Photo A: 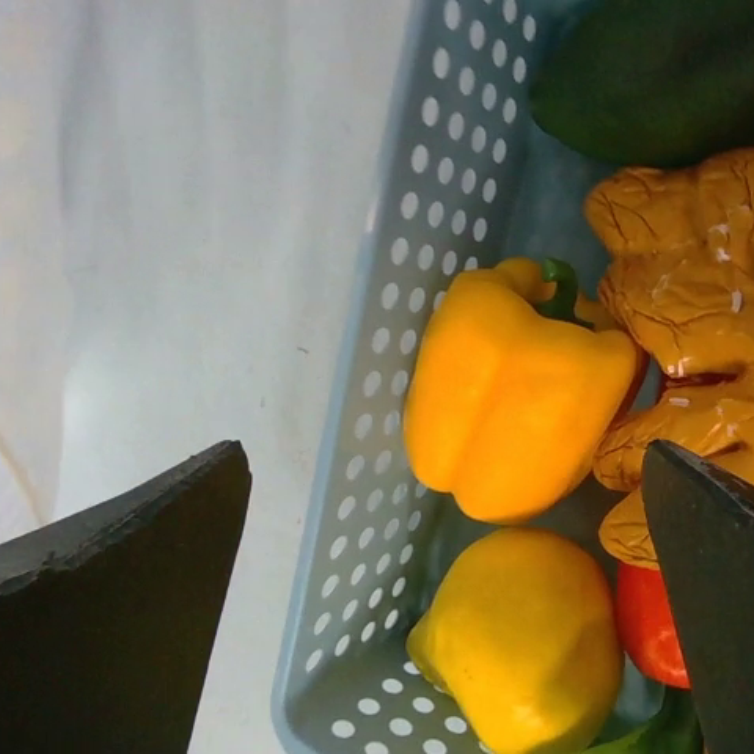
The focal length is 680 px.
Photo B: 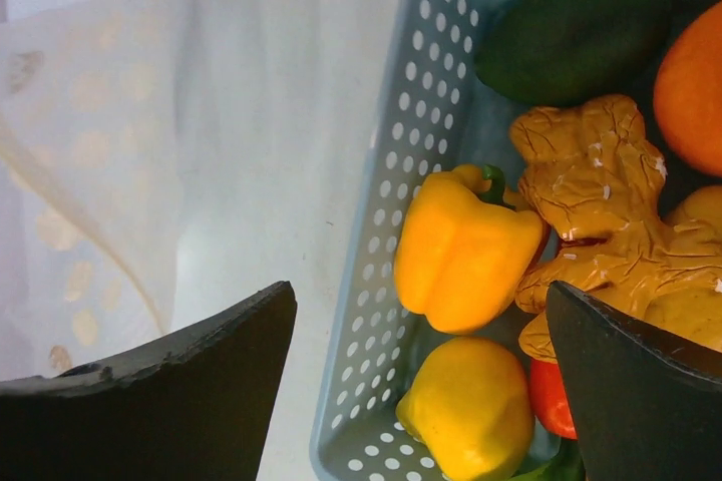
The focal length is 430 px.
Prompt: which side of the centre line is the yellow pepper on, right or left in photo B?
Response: right

